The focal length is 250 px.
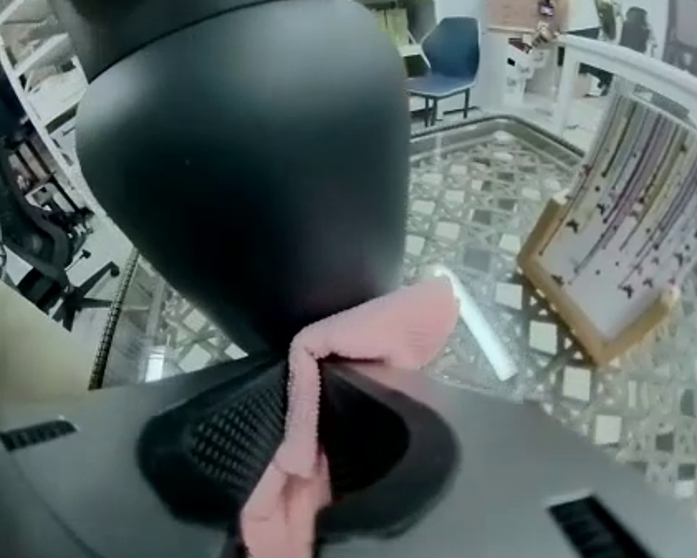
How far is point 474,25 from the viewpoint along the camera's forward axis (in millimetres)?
954

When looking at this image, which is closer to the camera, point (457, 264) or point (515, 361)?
point (515, 361)

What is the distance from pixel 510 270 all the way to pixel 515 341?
0.211 ft

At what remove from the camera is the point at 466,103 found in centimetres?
130.4

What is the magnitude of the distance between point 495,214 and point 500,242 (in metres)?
0.04

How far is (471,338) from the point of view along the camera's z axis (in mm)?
179

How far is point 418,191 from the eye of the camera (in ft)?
0.92

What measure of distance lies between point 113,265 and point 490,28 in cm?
357.7

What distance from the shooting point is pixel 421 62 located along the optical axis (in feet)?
5.22

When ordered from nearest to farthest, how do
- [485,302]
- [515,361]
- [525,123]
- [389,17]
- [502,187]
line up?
[515,361]
[485,302]
[502,187]
[525,123]
[389,17]

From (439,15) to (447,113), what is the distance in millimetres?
839

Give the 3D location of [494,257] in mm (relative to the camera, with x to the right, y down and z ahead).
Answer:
(131, -15, 215)

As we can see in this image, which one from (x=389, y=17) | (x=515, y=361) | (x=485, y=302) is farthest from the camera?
(x=389, y=17)

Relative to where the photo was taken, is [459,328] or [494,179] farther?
[494,179]

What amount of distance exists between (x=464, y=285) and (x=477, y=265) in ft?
0.08

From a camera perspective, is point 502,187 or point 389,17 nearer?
point 502,187

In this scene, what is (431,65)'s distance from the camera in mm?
1308

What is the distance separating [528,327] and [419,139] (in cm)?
29.2

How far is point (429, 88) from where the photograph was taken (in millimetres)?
1198

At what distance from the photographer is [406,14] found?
124.3 centimetres

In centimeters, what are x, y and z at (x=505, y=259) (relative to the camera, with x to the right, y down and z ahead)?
(14.1, -1.3, 21.2)

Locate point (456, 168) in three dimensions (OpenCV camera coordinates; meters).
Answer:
(0.144, -0.138, 0.298)

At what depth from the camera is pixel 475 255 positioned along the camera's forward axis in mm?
219
